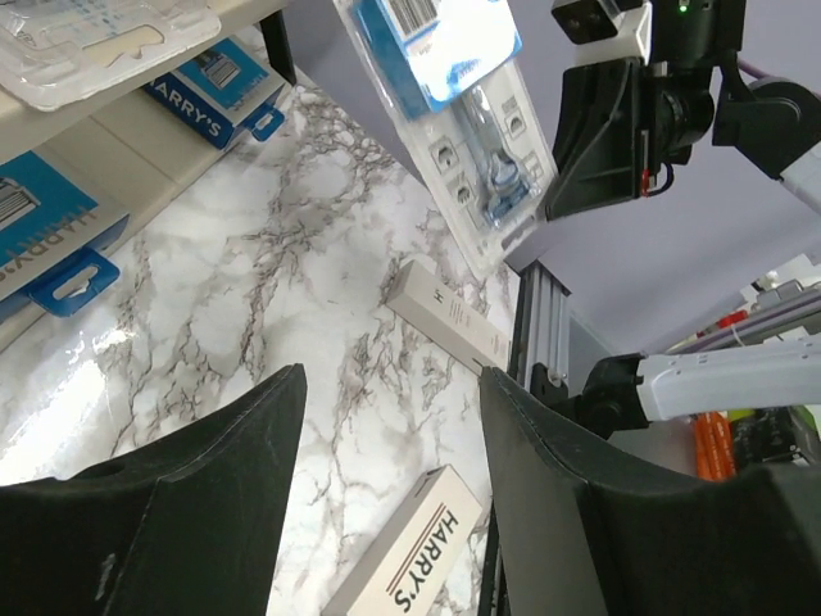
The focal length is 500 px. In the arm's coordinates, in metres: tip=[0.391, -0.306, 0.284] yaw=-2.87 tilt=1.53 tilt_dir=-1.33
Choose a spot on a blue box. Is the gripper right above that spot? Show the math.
Blue box: at (221, 93)
Going straight down, the gripper lands at: (141, 540)
Offset right in the image ~ -0.061 m, after correcting for the viewing angle (in raw pixels, the point is right of the landing spot)
Offset up in the image ~ 0.349 m
Image right, in the arm's axes = (cos(yaw), sin(yaw)) = (cos(-2.87), sin(-2.87)) = (-0.963, -0.268)
Image up, in the arm's axes = (-sin(yaw), cos(yaw)) = (0.268, -0.963)
Move = offset right * image right + offset up * image up = -0.061 * (-0.963, -0.268) + 0.349 * (0.268, -0.963) = (0.152, -0.320) m
New position = tip + move = (0.391, -0.306) + (0.152, -0.320) = (0.543, -0.626) m
Distance to move = sqrt(0.152**2 + (-0.320)**2) = 0.354 m
Lined up (within 0.02 m)? 0.354 >= 0.02, so no
